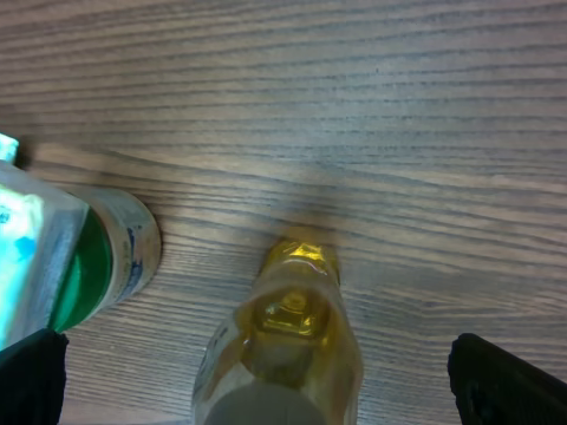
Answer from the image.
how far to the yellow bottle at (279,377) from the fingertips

1.1 centimetres

